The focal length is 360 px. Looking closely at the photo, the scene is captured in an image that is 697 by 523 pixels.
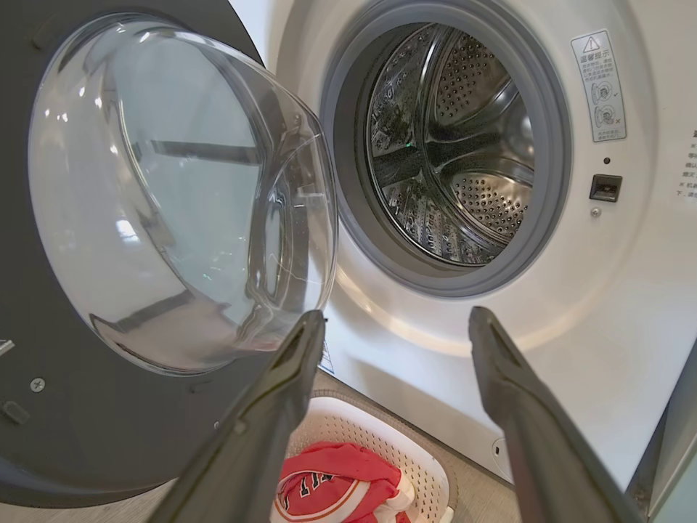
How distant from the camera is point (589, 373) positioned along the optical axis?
34.1 cm

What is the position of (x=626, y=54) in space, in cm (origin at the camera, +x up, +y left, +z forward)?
(15.3, -20.4, 23.2)

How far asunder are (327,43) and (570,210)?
33.4 cm

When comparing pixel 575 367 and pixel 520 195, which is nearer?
pixel 575 367

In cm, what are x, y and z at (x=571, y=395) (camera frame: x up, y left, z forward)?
(-15.2, -25.0, 36.7)

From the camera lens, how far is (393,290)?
1.759 ft

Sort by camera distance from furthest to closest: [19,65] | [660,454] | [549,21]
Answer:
[660,454] > [549,21] > [19,65]

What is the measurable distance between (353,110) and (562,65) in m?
0.28

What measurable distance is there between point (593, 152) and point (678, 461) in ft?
1.09

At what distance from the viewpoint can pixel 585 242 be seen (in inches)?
12.21

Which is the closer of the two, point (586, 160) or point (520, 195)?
point (586, 160)

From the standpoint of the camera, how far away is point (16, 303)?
7.89 inches

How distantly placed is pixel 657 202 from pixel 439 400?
0.41 m

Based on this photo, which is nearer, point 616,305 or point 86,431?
point 86,431

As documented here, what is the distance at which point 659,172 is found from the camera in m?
0.23

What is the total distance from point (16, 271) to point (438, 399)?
0.51 m

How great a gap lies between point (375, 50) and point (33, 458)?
461 mm

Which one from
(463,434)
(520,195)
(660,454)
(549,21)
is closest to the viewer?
(549,21)

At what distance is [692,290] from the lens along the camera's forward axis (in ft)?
0.81

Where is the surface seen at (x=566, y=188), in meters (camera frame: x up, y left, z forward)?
(0.067, -0.200, 0.303)

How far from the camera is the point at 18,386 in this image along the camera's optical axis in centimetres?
20.0

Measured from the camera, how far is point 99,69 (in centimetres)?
23.1

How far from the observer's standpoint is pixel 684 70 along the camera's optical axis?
202mm
